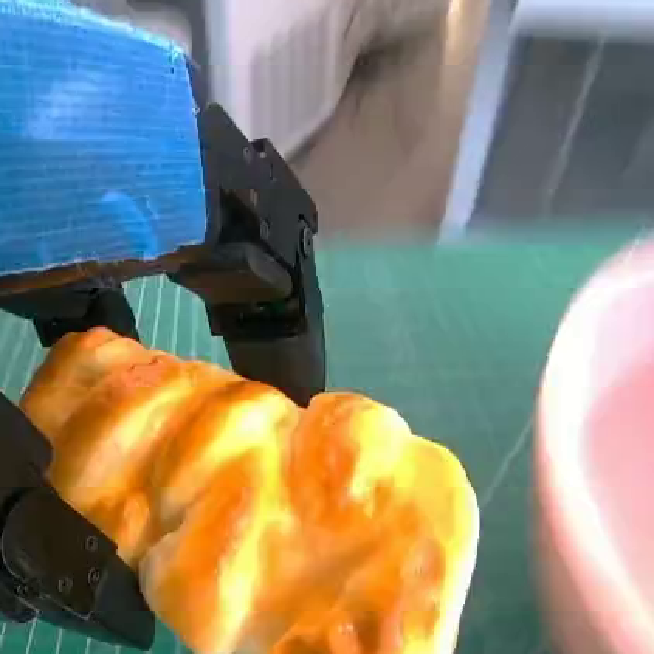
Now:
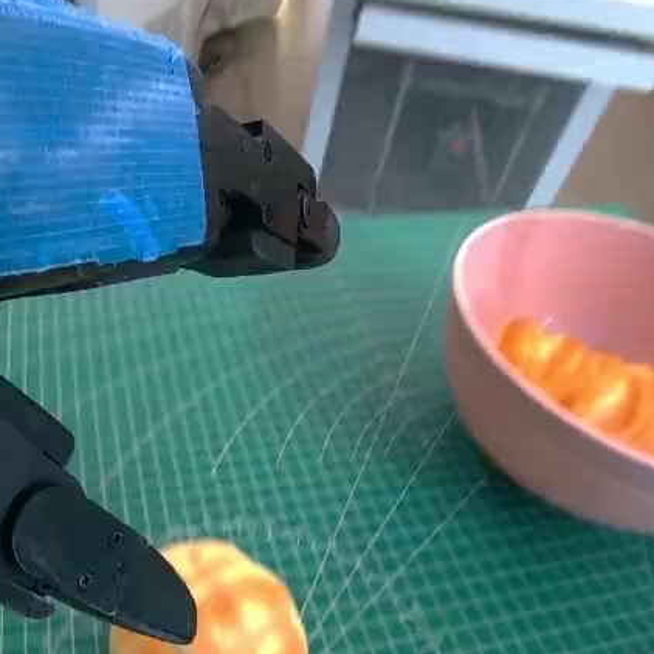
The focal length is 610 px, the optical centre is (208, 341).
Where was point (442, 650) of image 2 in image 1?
out of view
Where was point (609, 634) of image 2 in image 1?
out of view
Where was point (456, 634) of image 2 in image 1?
out of view
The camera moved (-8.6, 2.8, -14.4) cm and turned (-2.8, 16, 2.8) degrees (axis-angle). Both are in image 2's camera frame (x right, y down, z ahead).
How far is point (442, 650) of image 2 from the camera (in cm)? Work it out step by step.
Match in image 1: out of view, so can't triangulate
Depth ≈ 25.1 cm
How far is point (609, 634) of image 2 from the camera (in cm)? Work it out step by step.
Match in image 1: out of view, so can't triangulate
Depth ≈ 26.2 cm
